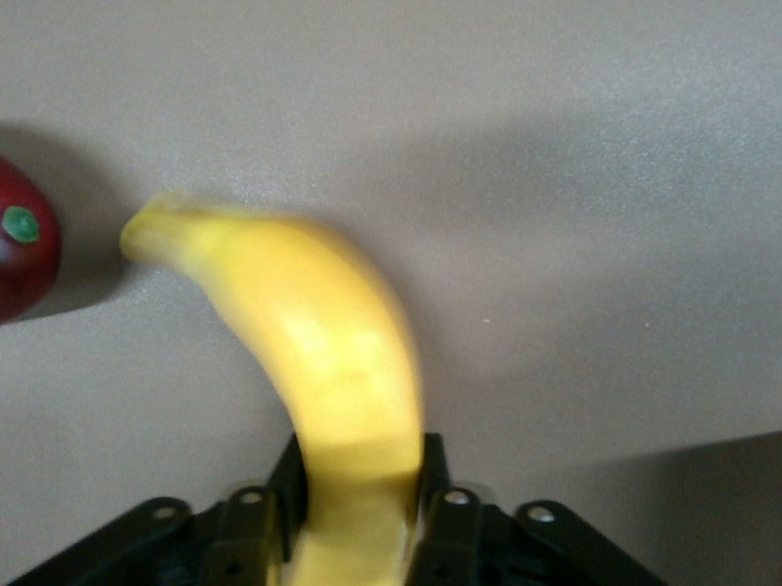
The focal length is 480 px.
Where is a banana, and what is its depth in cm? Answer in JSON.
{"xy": [299, 296], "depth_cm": 12.4}
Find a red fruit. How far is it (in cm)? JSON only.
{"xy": [31, 243], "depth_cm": 12.6}
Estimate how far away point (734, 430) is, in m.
0.164
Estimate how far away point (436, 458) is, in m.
0.142
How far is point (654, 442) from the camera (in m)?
0.165
